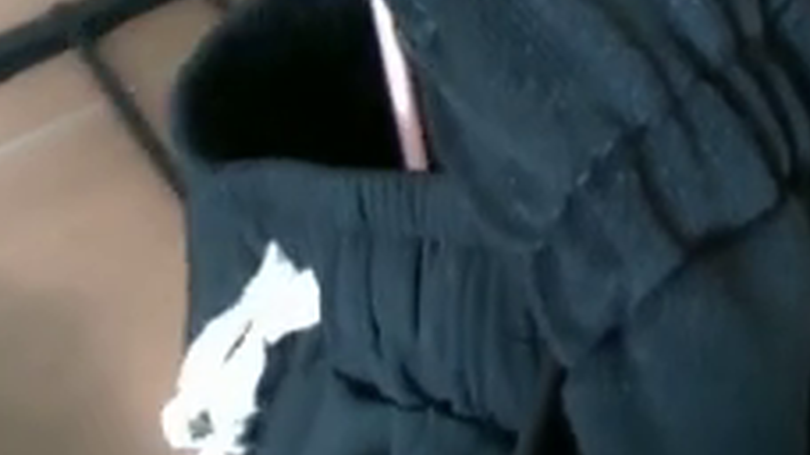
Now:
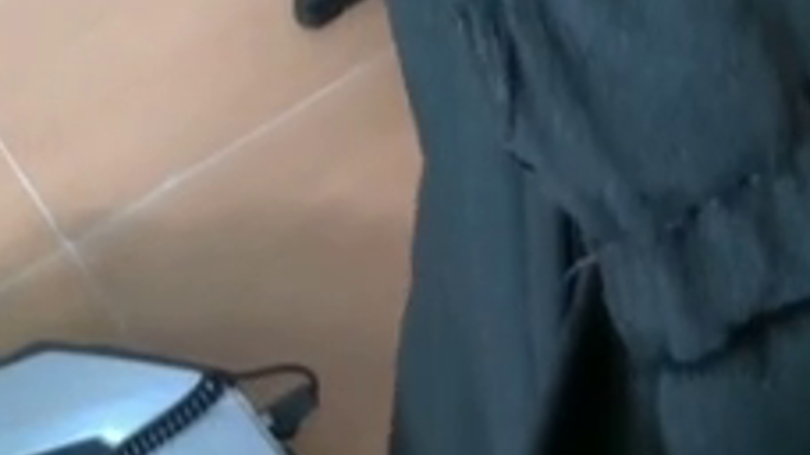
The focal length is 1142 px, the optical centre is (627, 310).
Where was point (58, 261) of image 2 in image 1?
out of view
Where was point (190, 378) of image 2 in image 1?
out of view
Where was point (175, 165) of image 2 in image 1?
out of view
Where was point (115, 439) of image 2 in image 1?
out of view
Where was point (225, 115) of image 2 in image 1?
out of view
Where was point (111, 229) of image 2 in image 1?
out of view
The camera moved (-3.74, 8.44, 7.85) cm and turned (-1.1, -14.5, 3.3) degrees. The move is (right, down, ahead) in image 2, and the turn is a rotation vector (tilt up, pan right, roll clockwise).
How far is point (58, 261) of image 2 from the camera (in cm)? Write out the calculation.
Match in image 1: out of view, so can't triangulate
Depth: about 119.0 cm
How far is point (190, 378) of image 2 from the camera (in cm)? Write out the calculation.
Match in image 1: out of view, so can't triangulate
Depth: about 93.8 cm
